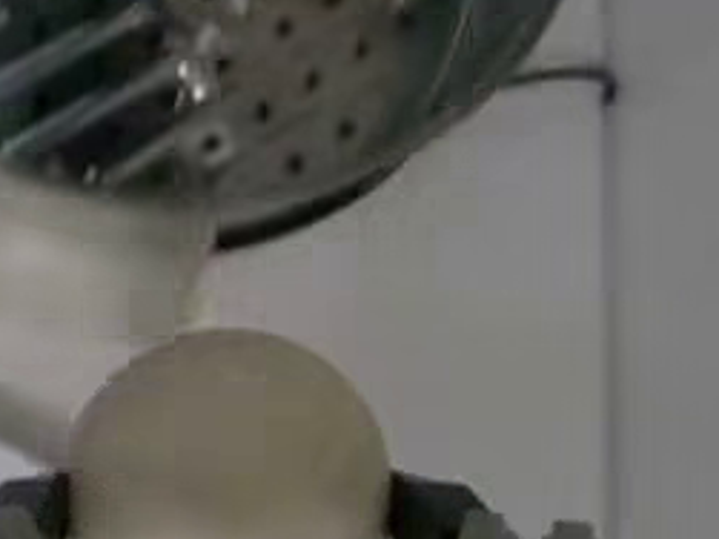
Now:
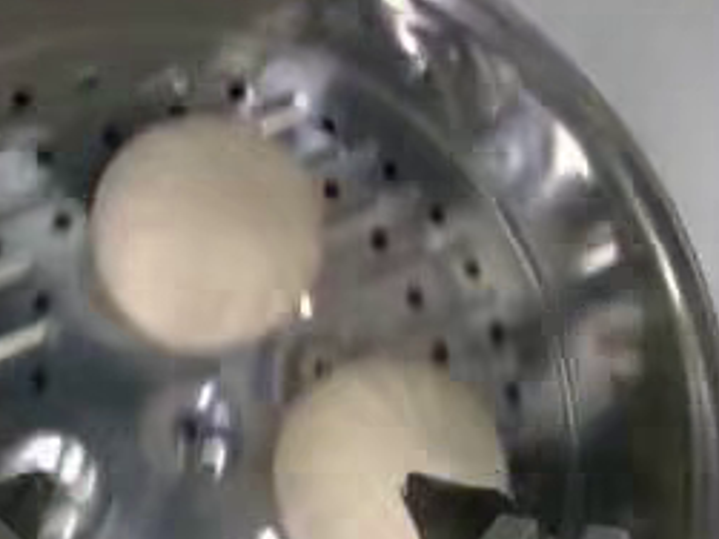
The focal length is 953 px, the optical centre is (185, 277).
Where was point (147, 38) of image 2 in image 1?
out of view
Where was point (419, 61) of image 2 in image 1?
out of view
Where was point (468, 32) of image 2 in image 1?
out of view
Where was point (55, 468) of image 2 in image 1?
out of view
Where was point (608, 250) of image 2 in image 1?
out of view
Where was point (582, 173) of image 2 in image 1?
out of view
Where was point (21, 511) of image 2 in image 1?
on the gripper
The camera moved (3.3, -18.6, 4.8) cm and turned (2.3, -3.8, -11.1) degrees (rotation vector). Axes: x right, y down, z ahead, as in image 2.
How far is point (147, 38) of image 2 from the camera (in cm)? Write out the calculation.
Same point in image 1: out of view, so can't triangulate
Estimated depth ≈ 32.9 cm
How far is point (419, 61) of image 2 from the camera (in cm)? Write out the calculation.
Same point in image 1: out of view, so can't triangulate
Estimated depth ≈ 31.3 cm
